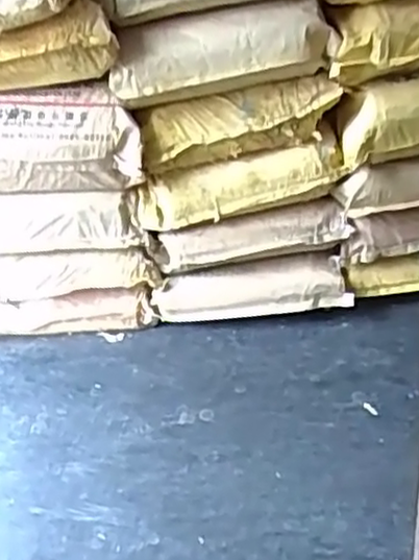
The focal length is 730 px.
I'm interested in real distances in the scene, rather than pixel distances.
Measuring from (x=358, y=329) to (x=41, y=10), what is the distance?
87.6 centimetres

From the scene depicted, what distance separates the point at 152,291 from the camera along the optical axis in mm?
1572

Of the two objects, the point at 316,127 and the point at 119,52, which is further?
the point at 316,127

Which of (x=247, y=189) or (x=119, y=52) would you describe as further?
(x=247, y=189)

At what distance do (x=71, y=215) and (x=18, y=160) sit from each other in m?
0.152

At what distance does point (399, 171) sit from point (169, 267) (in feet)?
1.635

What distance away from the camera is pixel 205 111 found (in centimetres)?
139.1

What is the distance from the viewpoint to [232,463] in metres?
1.310

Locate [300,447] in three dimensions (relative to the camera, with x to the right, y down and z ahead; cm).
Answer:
(16.4, 30.6, 132.4)

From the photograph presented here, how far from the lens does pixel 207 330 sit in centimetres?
159.6

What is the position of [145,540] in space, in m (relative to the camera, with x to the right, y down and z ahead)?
(-0.107, 0.433, 1.195)

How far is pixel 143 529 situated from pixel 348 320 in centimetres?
64.1

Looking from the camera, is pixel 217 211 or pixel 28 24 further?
pixel 217 211

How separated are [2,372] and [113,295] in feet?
0.950

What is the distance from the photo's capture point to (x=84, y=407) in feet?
4.733

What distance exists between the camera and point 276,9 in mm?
1307

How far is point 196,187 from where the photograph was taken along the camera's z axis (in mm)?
1448

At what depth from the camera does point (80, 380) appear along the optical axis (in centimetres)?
149.8

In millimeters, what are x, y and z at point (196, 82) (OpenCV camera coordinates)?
(-25, -353, 1337)

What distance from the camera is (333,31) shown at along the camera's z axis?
51.88 inches

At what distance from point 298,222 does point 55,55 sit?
0.568 metres
